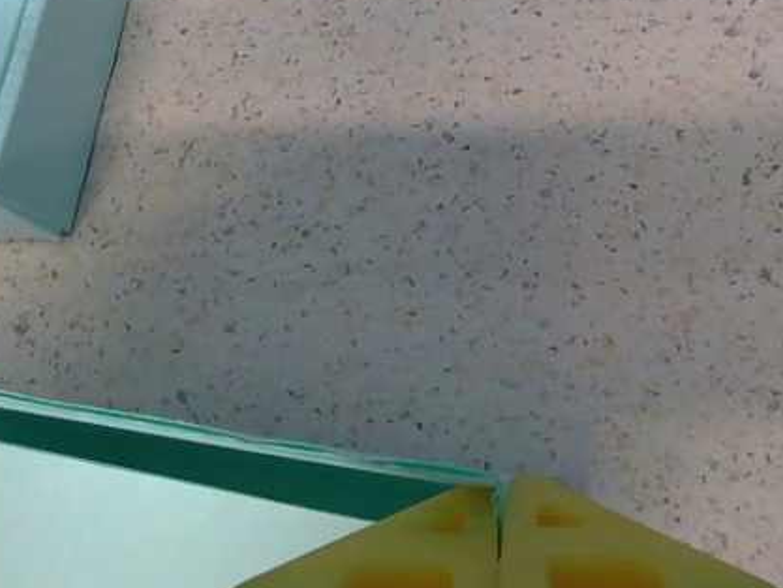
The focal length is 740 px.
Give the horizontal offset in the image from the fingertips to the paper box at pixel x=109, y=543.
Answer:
6.5 centimeters left
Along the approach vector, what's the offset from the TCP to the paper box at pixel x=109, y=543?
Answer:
2.0 centimeters
